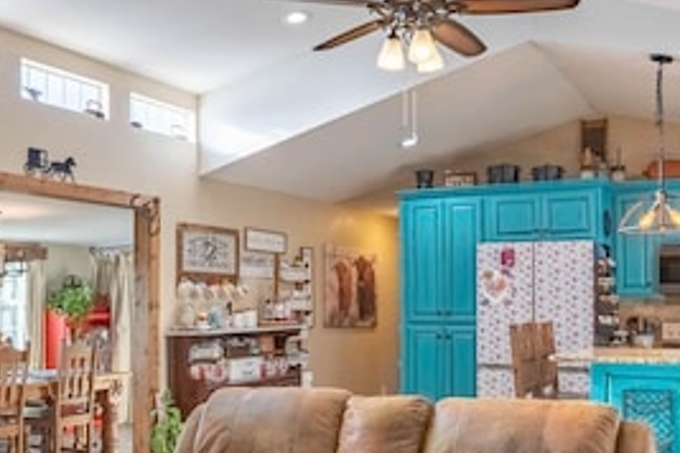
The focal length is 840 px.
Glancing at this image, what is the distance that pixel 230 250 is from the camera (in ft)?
22.7

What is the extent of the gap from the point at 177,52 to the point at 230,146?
3.15 ft

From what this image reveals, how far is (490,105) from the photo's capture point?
278 inches

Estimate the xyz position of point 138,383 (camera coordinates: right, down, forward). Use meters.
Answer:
(-1.45, 1.14, 5.98)

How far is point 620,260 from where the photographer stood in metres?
7.22

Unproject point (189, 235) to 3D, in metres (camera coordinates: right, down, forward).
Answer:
(-1.14, 0.08, 6.43)

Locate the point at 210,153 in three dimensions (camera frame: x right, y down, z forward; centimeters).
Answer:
(-100, -54, 654)

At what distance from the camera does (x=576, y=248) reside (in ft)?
22.9

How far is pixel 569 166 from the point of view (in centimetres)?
810

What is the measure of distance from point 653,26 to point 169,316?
150 inches

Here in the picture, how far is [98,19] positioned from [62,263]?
6405 millimetres

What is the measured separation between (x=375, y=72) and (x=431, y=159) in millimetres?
2319

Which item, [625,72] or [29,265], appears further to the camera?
[29,265]

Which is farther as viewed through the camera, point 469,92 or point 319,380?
point 319,380

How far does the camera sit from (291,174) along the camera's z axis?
7.25 m

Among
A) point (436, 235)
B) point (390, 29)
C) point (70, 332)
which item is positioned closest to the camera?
point (390, 29)

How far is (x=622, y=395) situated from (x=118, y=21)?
11.9 feet

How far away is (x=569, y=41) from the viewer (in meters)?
5.54

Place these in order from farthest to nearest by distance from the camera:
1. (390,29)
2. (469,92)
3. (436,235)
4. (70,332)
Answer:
(70,332) > (436,235) > (469,92) > (390,29)

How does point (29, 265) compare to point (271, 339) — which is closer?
point (271, 339)

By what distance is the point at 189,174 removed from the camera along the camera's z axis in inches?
255

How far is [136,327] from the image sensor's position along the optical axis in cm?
608

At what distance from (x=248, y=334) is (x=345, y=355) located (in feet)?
5.92
